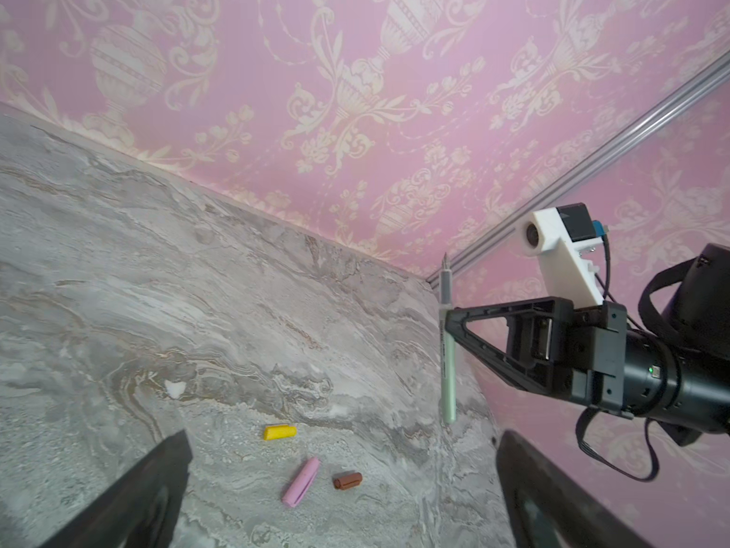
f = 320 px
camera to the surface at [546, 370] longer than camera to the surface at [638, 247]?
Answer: nope
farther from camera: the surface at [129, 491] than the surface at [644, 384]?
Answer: nope
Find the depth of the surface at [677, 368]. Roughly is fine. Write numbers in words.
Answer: two hundred forty millimetres
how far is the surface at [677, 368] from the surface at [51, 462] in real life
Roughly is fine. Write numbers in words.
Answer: four hundred sixty-five millimetres
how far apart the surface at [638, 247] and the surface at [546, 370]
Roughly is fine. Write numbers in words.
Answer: seven hundred five millimetres
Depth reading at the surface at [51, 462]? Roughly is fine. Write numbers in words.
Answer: two hundred thirty-two millimetres
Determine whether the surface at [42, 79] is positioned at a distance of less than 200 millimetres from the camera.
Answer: nope
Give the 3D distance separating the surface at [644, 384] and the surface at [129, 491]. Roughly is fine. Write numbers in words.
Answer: two hundred ninety-six millimetres
